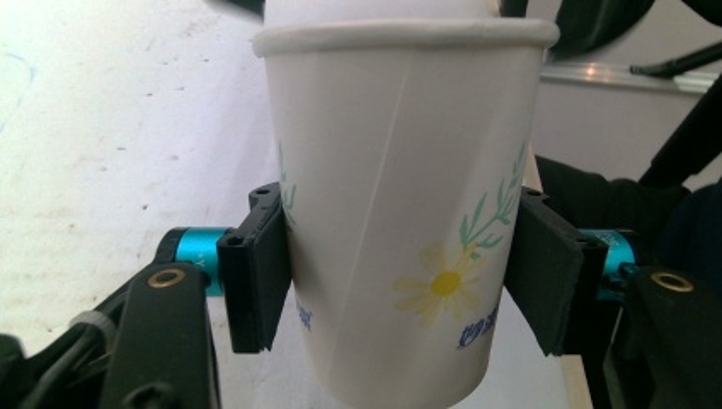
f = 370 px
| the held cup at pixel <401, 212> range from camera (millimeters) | 69 |
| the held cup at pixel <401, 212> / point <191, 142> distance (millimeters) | 179 |
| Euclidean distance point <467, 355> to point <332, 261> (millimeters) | 39 |
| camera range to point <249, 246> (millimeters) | 72 |
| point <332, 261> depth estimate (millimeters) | 77 |
